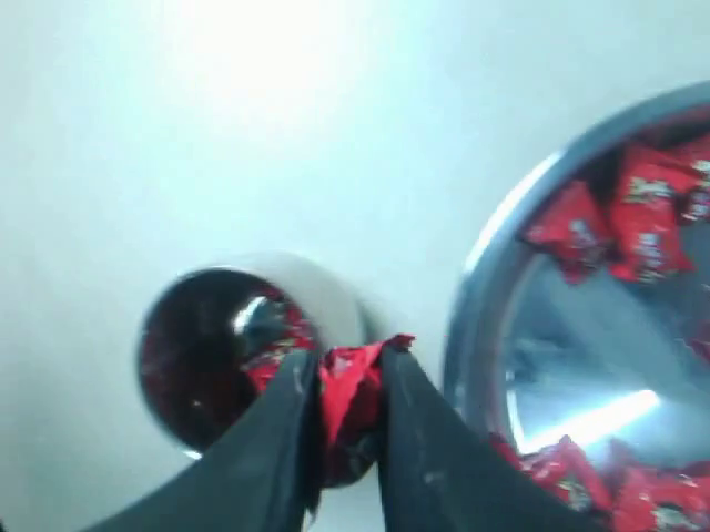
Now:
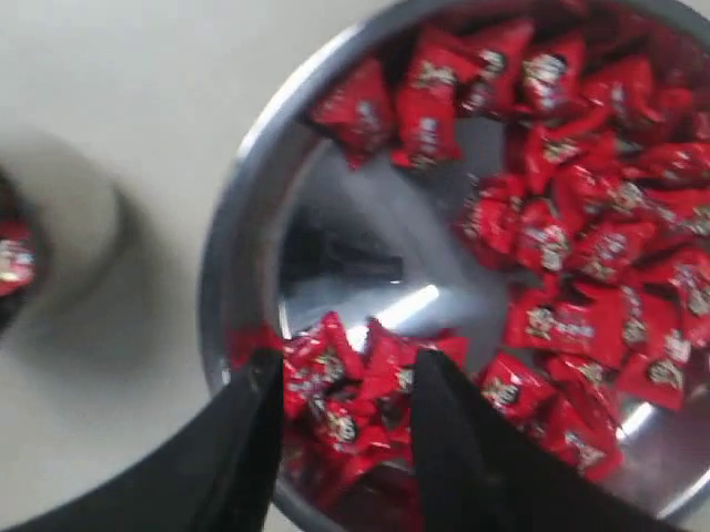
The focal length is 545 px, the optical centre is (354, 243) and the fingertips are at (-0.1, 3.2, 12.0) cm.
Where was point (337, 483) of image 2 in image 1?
out of view
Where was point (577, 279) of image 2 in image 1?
out of view
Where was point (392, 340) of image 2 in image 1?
[643, 472]
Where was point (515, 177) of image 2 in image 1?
out of view
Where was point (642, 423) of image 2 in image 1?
out of view
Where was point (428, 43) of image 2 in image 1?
[634, 161]
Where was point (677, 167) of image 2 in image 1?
out of view
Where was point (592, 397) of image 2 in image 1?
out of view
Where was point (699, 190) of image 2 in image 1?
out of view
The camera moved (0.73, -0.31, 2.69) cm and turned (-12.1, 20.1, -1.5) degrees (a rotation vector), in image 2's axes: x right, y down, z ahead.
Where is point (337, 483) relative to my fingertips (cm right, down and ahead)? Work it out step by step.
In image 1: out of view, so can't triangulate
Depth by eye ≈ 21.6 cm
Right of the camera = (x - centre x) × depth / focal length = (337 - 354) × 21.6 / 545 = -0.7 cm
Down from the camera = (y - centre y) × depth / focal length = (483 - 243) × 21.6 / 545 = 9.5 cm
From the fingertips = (right, down, depth) - fingertips = (-0.7, 9.5, 21.6) - (-0.1, 3.2, 12.0) = (-0.6, 6.3, 9.6) cm
Would the fingertips close on that exact spot? no
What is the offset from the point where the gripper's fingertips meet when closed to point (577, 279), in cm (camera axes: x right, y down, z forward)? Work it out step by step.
In image 1: out of view, so can't triangulate
Depth by eye ≈ 23.1 cm
Right of the camera = (x - centre x) × depth / focal length = (577 - 354) × 23.1 / 545 = 9.5 cm
Down from the camera = (y - centre y) × depth / focal length = (279 - 243) × 23.1 / 545 = 1.5 cm
From the fingertips = (right, down, depth) - fingertips = (9.5, 1.5, 23.1) - (-0.1, 3.2, 12.0) = (9.6, -1.7, 11.1) cm
Would the fingertips close on that exact spot? no
